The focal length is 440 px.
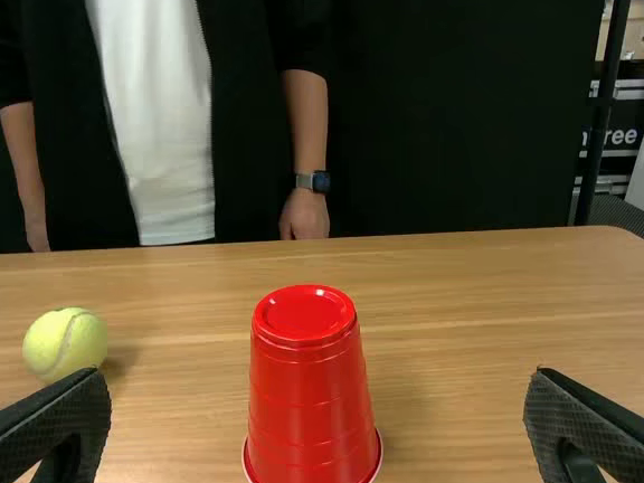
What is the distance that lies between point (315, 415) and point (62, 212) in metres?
0.591

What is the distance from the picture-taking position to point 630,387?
353mm

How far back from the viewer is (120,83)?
1.912 feet

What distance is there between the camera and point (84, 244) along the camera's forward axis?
67.9 centimetres

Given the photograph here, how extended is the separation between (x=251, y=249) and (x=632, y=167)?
93.44 inches

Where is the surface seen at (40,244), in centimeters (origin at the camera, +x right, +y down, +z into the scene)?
(-45.9, 0.5, 69.5)

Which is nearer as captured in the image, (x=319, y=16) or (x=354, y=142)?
(x=319, y=16)

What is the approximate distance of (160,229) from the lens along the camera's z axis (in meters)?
0.679

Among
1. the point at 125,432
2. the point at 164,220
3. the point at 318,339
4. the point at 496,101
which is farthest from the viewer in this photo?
the point at 496,101

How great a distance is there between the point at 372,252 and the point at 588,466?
521mm

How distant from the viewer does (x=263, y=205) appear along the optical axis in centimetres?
67.8

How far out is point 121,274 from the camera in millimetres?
564

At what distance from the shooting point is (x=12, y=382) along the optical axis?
14.88 inches

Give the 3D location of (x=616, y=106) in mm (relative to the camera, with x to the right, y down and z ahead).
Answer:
(1482, -679, 2169)

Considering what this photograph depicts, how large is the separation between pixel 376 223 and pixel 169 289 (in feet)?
1.549

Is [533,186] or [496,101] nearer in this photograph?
[496,101]

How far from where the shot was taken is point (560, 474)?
0.272ft

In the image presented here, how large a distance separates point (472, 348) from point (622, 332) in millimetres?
150

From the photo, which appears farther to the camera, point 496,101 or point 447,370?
point 496,101

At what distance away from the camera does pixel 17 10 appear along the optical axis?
0.588 m

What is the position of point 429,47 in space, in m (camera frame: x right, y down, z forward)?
(0.196, -0.352, 0.779)

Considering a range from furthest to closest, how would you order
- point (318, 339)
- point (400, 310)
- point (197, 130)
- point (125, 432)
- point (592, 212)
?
point (592, 212)
point (197, 130)
point (400, 310)
point (125, 432)
point (318, 339)

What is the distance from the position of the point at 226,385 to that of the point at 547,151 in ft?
2.719
